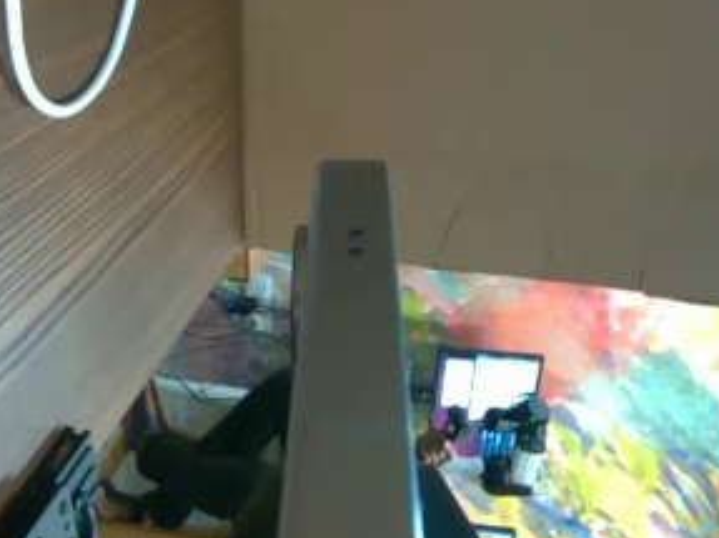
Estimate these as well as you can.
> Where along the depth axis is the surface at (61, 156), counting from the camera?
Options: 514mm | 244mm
514mm
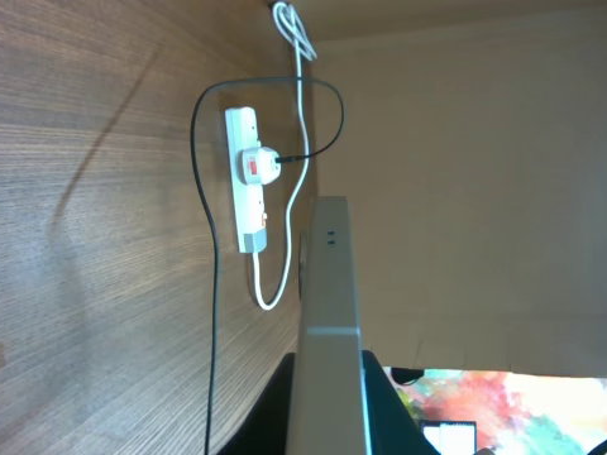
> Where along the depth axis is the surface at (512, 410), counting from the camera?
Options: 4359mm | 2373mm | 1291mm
2373mm
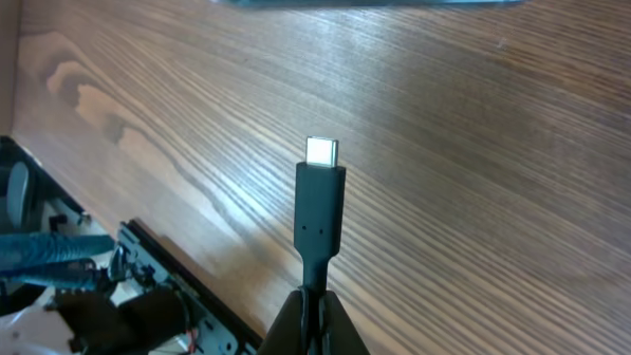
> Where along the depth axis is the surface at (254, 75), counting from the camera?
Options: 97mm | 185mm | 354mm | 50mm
354mm
